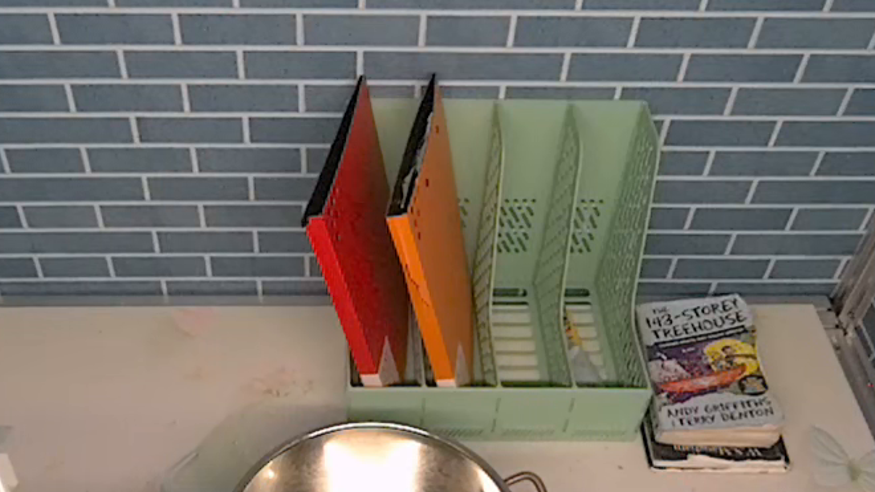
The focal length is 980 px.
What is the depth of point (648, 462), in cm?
108.1
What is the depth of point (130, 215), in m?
1.167
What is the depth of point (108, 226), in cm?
118.1
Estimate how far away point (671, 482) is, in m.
1.069
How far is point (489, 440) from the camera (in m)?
1.084
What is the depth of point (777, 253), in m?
1.221
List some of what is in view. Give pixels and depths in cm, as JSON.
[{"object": "orange file folder", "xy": [422, 211], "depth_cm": 90.5}, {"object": "red file folder", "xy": [348, 216], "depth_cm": 90.2}, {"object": "treehouse paperback book", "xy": [709, 389], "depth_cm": 108.6}, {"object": "dark book underneath", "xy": [773, 451], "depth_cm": 106.8}]
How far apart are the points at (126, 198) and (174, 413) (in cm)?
26.2
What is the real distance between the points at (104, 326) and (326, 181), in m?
0.440
